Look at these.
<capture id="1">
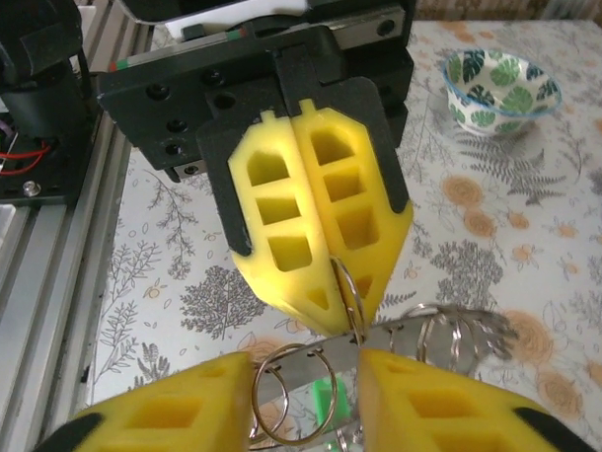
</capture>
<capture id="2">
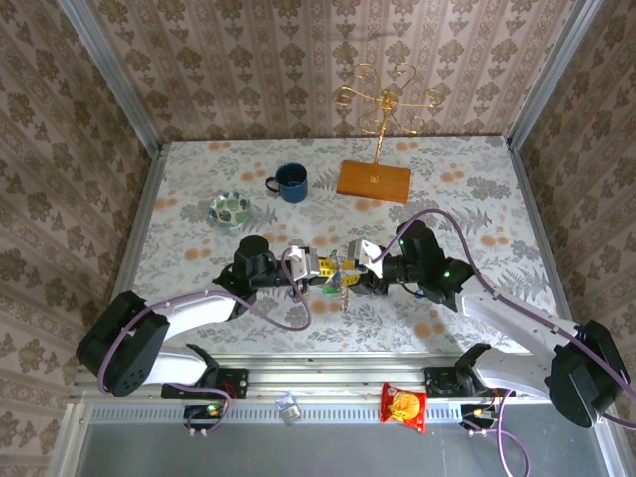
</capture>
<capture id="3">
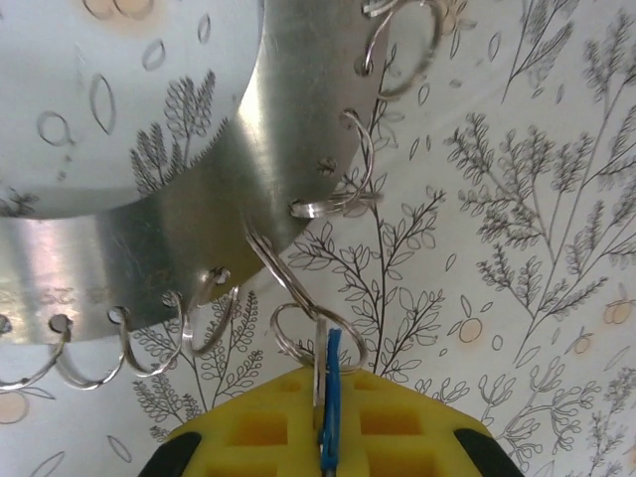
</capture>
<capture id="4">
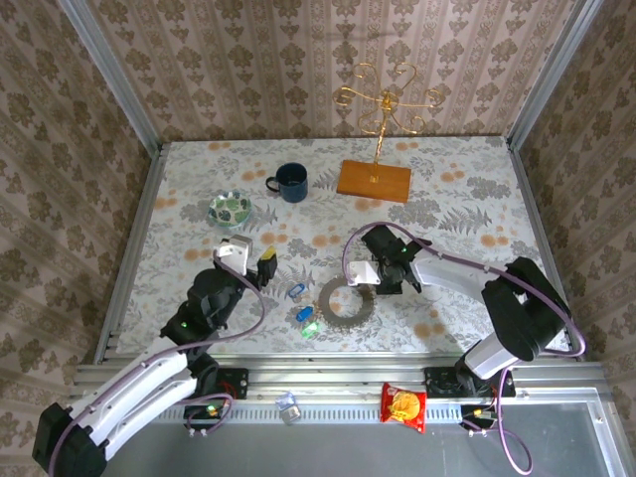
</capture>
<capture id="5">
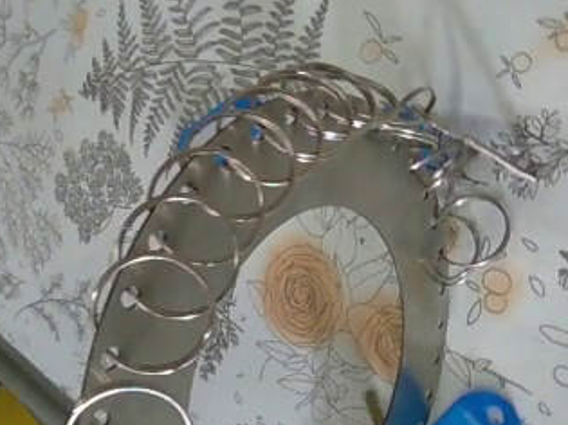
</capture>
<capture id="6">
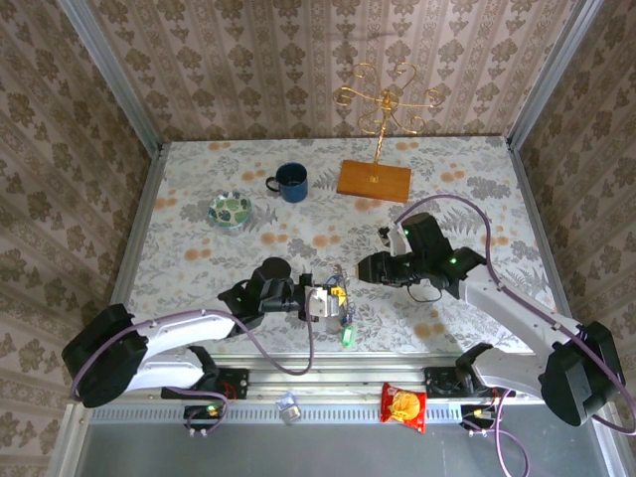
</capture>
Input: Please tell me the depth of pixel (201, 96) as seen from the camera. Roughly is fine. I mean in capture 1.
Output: 12 cm
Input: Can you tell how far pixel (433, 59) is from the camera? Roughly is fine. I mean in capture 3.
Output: 10 cm
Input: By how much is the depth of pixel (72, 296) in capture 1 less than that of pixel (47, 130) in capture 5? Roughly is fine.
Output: 9 cm
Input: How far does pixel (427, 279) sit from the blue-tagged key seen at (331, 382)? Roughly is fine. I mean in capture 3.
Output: 5 cm
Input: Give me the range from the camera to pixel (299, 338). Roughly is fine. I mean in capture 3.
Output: 11 cm
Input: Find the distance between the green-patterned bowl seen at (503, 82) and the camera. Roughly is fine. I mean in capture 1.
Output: 44 cm
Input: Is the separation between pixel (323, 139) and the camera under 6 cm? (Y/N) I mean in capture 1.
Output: N
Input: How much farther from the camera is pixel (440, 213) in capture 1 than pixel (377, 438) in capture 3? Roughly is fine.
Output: 29 cm
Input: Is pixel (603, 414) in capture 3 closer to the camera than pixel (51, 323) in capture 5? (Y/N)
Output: Y
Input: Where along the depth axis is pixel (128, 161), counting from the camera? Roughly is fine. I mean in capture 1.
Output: 38 cm
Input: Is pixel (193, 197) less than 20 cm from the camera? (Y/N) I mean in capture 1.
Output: N
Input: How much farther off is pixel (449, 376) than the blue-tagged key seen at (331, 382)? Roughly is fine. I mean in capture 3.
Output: 6 cm
